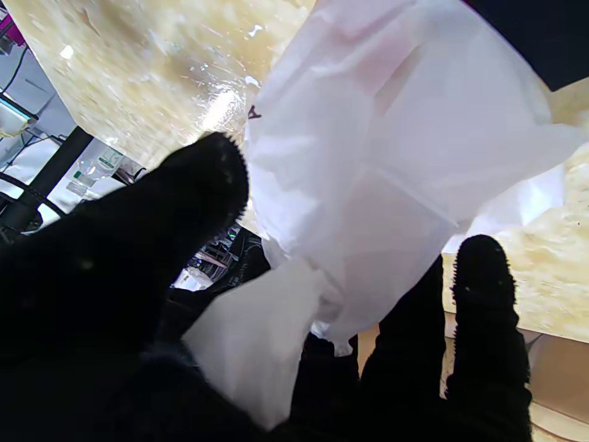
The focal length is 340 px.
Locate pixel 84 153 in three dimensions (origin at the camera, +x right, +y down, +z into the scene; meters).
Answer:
(-0.448, -0.143, 0.734)

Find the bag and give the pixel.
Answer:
(384, 153)

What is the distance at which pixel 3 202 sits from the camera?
612 millimetres

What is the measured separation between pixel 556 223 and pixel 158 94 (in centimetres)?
36.1

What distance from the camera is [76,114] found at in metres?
0.570

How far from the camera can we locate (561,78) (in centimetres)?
10.8

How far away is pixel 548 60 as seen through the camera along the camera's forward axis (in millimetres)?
106

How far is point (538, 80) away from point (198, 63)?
0.231 metres

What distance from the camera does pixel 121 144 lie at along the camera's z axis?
0.615 m

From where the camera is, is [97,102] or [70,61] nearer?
[70,61]

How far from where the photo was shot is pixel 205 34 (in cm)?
22.8

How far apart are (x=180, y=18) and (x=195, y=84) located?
6.9 centimetres

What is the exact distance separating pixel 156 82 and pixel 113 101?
0.467ft

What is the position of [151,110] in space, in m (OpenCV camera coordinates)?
(-0.163, -0.127, 0.393)

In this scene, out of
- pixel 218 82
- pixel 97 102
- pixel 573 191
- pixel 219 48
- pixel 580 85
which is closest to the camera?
pixel 580 85

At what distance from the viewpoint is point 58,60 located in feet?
1.308

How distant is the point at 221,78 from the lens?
0.265m

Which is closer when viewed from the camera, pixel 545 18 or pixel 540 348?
pixel 545 18
